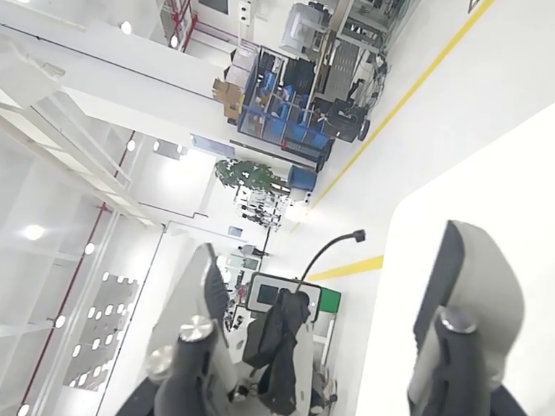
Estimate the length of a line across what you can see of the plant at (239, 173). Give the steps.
Physical size ~ 122.1 cm
Edge pixels: (215, 171), (277, 178)
Apparent size = sqrt((277 - 215)**2 + (178 - 171)**2) = 62 px
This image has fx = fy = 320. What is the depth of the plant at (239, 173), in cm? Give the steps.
Distance from the camera = focal length * physical size / apparent size = 320 * 122.1 / 62 = 630.2 cm
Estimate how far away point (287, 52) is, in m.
4.519
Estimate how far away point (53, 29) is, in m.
4.398
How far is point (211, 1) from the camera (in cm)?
593.2
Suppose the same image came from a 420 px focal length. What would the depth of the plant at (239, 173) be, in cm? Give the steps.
Distance from the camera = focal length * physical size / apparent size = 420 * 122.1 / 62 = 827.1 cm
